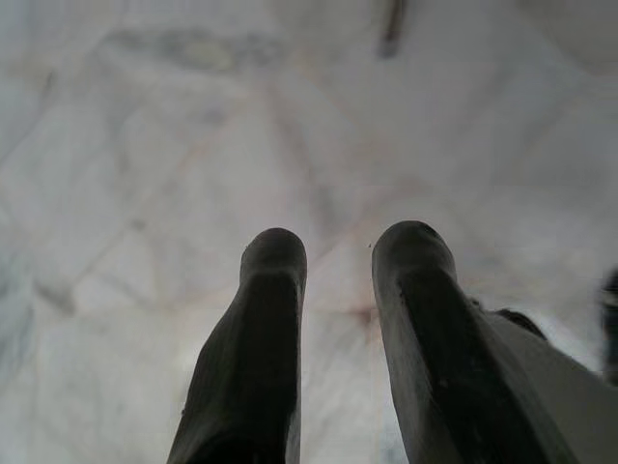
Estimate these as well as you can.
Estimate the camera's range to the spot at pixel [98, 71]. approximately 805 mm
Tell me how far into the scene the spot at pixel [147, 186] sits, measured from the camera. approximately 741 mm
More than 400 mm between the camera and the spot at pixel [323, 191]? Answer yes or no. yes
